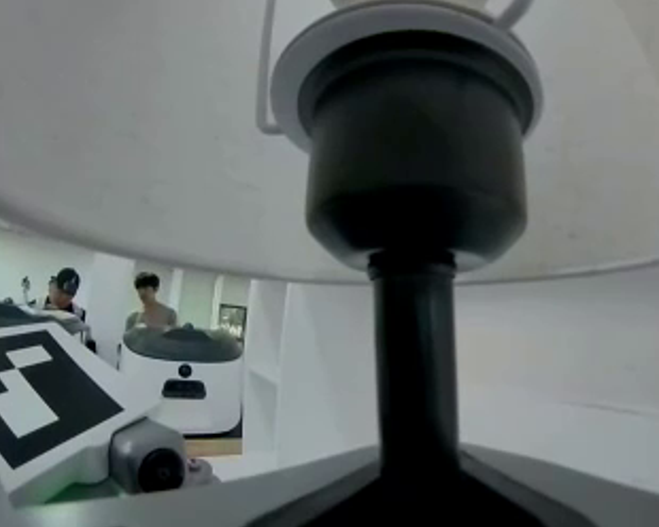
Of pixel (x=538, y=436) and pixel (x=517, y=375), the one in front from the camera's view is pixel (x=538, y=436).
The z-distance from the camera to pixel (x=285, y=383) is 22 in.
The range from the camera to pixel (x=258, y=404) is 31 in.
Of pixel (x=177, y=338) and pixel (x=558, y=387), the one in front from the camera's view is pixel (x=558, y=387).
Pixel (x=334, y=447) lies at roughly 23 in from the camera.
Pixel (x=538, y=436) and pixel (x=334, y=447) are 16 in apart.
